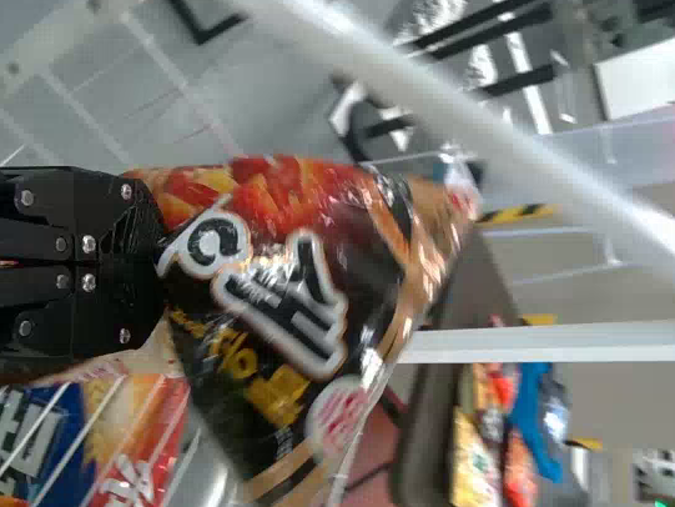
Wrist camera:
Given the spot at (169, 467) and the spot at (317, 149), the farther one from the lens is the spot at (317, 149).
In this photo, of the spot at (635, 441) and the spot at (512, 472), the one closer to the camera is the spot at (512, 472).
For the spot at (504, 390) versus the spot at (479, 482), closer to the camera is the spot at (479, 482).
